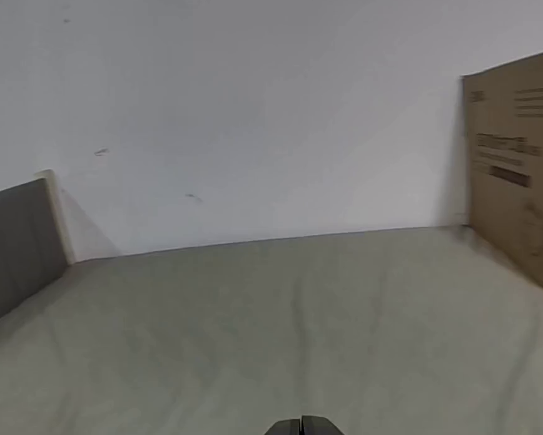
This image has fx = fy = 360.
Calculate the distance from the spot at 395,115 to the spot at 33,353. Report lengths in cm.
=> 117.5 centimeters.
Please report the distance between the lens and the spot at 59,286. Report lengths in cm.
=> 103.1 centimeters.
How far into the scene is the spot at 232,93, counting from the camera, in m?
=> 1.113 meters.
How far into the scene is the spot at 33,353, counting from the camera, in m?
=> 0.633 meters.
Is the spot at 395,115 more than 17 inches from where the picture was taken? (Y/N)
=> Y.
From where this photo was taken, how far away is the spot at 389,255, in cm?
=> 89.4 centimeters.
